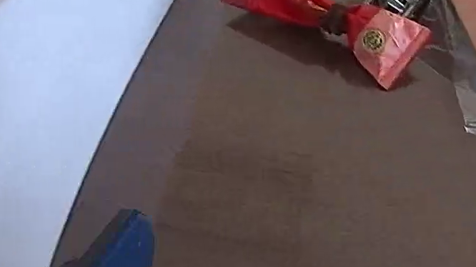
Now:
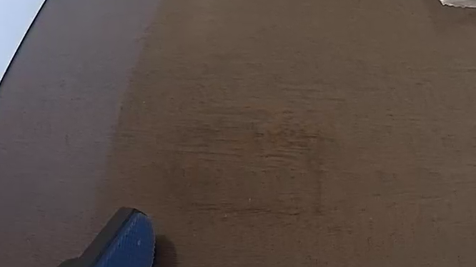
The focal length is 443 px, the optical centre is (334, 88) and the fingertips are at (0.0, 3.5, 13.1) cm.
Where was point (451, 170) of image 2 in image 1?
[463, 255]
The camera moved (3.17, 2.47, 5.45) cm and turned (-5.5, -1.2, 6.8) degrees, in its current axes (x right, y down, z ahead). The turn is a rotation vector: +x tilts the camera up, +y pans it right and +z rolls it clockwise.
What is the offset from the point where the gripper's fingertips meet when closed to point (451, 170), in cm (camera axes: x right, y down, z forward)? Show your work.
In image 1: (463, 255)
Lens distortion: too large to triangulate
Depth by eye: about 12.8 cm
Right of the camera: about 3.5 cm
Down from the camera: about 2.5 cm
Offset = (right, down, depth) - fingertips = (3.5, 2.5, 12.8) - (0.0, 3.5, 13.1) = (3.5, -1.0, -0.3) cm
Between the fingers? maybe
